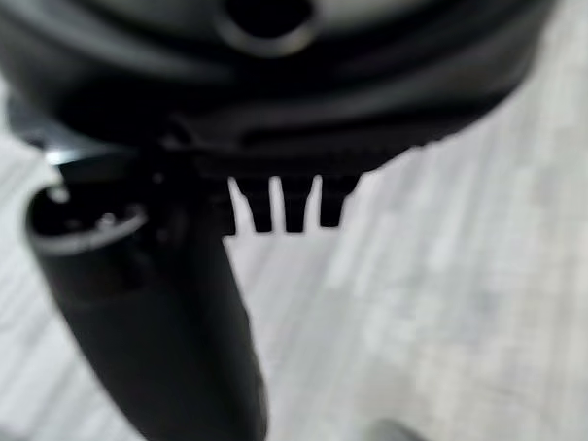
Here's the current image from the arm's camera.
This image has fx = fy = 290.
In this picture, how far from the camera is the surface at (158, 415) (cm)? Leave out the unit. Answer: 8.7
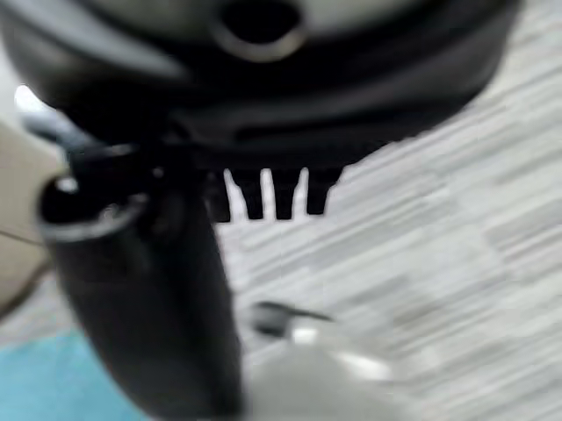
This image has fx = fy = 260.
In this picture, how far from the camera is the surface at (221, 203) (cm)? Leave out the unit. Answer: 12.1
